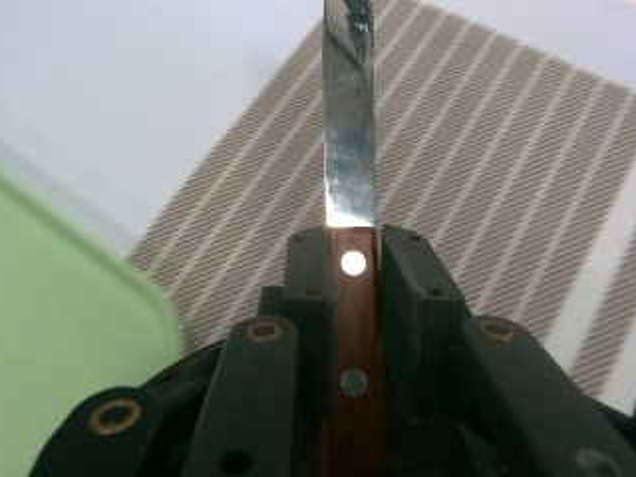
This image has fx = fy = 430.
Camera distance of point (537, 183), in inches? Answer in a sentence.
Point (537, 183) is at a depth of 7 in.
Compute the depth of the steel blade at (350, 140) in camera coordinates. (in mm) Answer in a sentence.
The estimated depth of the steel blade at (350, 140) from the camera is 102 mm.
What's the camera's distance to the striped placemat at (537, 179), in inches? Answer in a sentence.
In this image, the depth of the striped placemat at (537, 179) is roughly 7 in.
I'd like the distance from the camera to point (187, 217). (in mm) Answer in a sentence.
In camera coordinates, point (187, 217) has a depth of 178 mm.
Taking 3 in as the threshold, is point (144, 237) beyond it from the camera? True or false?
true
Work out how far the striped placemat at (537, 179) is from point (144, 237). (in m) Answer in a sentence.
The actual distance between the striped placemat at (537, 179) and point (144, 237) is close to 0.16 m.
